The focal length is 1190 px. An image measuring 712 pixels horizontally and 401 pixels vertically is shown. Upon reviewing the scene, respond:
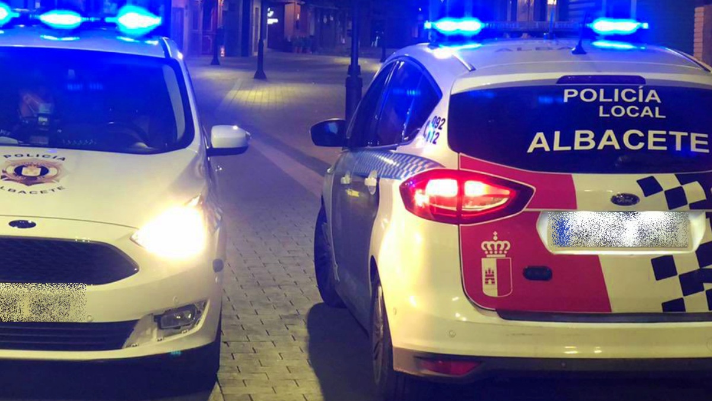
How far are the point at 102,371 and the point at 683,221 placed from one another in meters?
2.89

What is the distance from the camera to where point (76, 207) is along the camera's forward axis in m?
5.17

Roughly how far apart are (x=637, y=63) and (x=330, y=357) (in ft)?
7.42

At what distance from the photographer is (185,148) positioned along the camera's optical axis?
6086mm

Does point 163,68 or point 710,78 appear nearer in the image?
point 710,78

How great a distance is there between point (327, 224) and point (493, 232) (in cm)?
253

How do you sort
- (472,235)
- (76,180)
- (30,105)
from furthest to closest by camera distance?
1. (30,105)
2. (76,180)
3. (472,235)

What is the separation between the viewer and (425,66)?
5555 mm

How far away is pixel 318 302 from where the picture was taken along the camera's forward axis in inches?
299

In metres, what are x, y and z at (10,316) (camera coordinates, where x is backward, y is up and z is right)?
(-5.05, -0.49, -1.46)

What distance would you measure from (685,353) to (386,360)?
3.97ft

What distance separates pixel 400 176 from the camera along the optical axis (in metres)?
4.95

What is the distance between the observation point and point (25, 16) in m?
7.13

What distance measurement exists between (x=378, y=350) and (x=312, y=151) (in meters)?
12.6

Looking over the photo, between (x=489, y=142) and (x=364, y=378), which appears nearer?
(x=489, y=142)

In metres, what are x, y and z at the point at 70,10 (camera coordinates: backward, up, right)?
(-7.07, 1.13, -1.69)

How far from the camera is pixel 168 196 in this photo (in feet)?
17.7

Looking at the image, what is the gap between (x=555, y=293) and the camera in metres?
4.50

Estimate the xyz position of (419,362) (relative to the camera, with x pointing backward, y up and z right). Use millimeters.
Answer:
(-4645, -631, 248)

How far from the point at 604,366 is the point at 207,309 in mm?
1843

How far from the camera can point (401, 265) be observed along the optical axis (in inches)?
187

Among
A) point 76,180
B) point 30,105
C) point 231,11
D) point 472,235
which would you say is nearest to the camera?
point 472,235

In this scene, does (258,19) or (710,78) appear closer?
(710,78)
